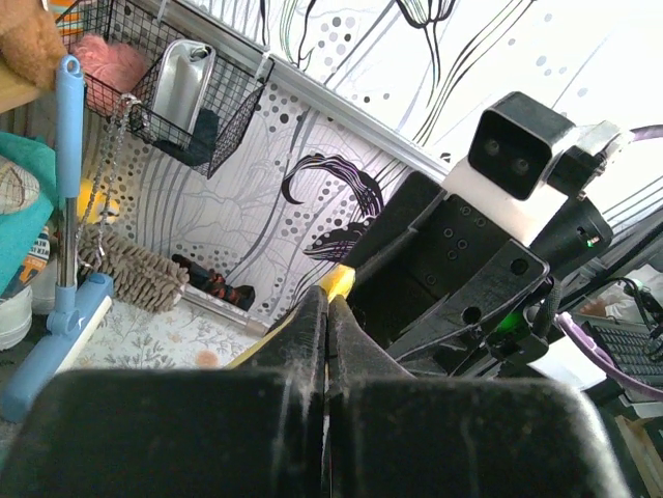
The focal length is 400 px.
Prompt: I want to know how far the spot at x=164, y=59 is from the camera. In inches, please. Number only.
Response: 19.5

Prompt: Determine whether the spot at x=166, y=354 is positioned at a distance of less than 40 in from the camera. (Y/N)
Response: Y

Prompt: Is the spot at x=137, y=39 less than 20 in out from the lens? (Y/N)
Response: N

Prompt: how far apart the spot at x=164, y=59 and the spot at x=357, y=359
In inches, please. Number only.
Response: 21.0

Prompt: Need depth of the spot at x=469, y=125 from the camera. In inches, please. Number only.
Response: 24.5

